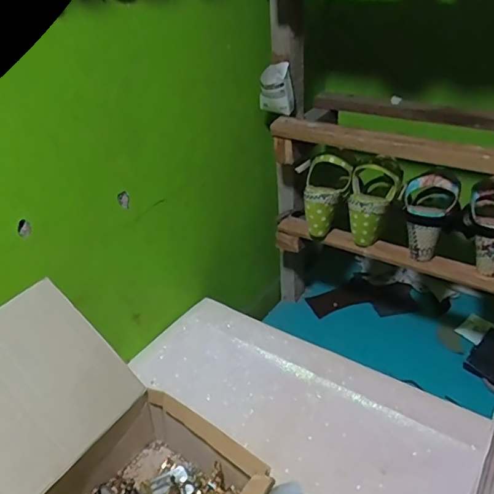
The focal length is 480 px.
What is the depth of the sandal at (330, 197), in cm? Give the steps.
Edge pixels: (334, 154), (312, 238)
True size: about 15.1 cm
Size in the image = sqrt((334 - 312)^2 + (238 - 154)^2) = 87 px
Depth = focal length * true size / size in the image = 480 * 15.1 / 87 = 83.3 cm
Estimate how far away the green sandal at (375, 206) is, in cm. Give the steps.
Edge pixels: (387, 169), (355, 243)
True size: about 13.8 cm
Size in the image = sqrt((387 - 355)^2 + (243 - 169)^2) = 81 px
Depth = focal length * true size / size in the image = 480 * 13.8 / 81 = 81.8 cm
